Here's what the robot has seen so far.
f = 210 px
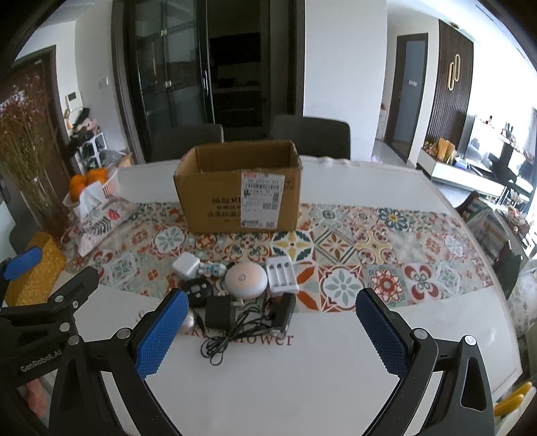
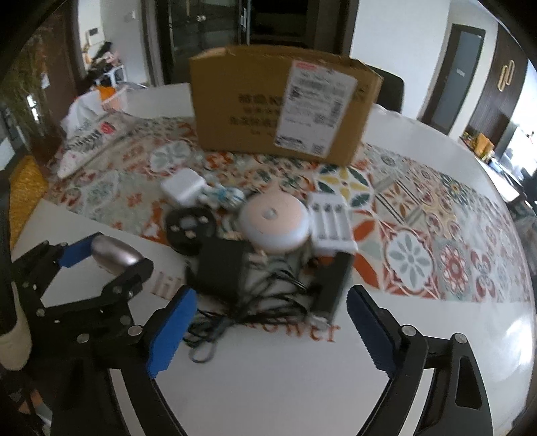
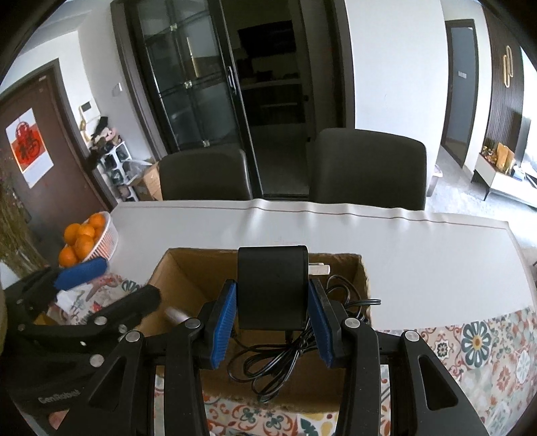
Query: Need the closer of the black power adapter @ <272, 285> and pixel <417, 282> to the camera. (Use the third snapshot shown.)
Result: black power adapter @ <272, 285>
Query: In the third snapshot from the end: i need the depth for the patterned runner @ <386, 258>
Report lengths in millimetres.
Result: 388
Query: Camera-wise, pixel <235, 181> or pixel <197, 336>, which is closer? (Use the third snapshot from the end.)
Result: pixel <197, 336>
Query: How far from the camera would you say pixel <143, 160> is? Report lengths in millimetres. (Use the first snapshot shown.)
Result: 1694
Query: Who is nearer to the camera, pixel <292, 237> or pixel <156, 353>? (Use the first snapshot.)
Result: pixel <156, 353>
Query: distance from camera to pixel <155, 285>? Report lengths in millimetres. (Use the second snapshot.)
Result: 180
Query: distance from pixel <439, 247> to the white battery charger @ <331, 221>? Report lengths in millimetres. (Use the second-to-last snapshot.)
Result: 174
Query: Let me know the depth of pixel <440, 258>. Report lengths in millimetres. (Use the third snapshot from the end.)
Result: 376
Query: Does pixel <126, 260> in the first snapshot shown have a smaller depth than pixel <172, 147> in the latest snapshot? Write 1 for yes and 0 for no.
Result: 1
